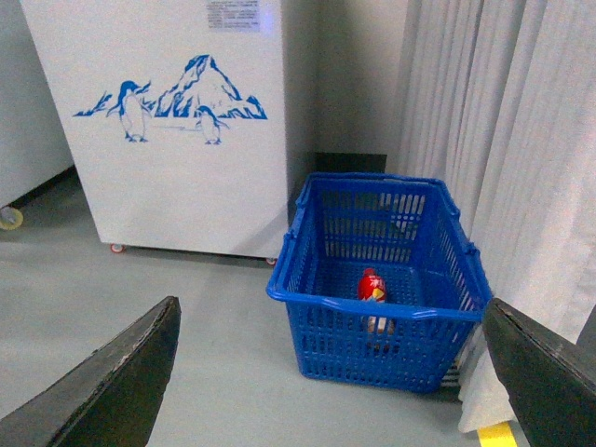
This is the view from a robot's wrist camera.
Input: Figure out whether the blue basket seen at (345,349) or point (151,318) is nearer the camera.
Output: point (151,318)
Input: distance from camera to point (225,416)?
Output: 65.2 centimeters
Input: What's the additional depth of the drink seen at (372,288) compared with point (96,418)?
Output: 74.2 centimeters
Input: Order point (212,286) and point (487,179) by distance to the camera: which is closest?
Output: point (487,179)
Input: What's the distance from my viewpoint to point (503,309)?
Output: 9.3 centimeters
Input: what depth is point (278,228) at
Output: 87.0 centimeters
